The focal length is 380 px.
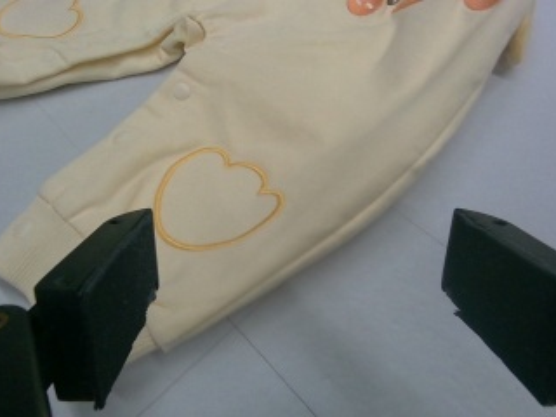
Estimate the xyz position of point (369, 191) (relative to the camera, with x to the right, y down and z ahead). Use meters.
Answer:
(0.041, -0.008, 0.174)

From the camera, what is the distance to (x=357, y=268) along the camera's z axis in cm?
17.0

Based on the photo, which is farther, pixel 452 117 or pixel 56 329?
pixel 452 117

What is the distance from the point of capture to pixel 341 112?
204 millimetres

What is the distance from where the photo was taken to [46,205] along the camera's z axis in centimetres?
17.1

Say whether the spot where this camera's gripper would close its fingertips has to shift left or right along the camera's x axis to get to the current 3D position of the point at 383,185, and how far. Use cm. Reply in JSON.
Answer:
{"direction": "right", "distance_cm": 4.3}

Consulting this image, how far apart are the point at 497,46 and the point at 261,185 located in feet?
0.49

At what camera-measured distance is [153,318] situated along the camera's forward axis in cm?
14.5

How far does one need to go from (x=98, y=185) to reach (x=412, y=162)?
14.9cm

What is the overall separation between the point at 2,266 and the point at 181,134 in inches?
4.05

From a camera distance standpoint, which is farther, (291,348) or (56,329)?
(291,348)

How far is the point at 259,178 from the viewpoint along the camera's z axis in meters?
0.19

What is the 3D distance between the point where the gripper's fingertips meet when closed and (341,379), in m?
0.07

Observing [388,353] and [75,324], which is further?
[388,353]

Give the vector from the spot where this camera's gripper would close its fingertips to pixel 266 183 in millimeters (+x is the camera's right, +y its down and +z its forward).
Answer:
(-11, -19, 73)

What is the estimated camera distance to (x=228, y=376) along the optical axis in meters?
0.15

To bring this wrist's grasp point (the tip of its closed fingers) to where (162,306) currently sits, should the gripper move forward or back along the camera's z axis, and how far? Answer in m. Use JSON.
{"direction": "forward", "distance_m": 0.036}

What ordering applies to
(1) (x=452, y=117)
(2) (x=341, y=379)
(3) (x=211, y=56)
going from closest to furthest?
(2) (x=341, y=379) < (1) (x=452, y=117) < (3) (x=211, y=56)

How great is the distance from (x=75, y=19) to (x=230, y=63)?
0.12m

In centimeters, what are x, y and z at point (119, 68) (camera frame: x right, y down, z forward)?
(-9.9, -8.7, 23.1)

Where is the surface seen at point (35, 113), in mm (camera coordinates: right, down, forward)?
(-145, -57, 220)

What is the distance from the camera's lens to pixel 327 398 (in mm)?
142

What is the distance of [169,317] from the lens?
0.476 ft

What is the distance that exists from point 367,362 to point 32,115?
22.7cm

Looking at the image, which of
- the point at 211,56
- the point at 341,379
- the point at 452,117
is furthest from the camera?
the point at 211,56

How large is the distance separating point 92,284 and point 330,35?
8.83 inches

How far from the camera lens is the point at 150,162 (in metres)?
0.19
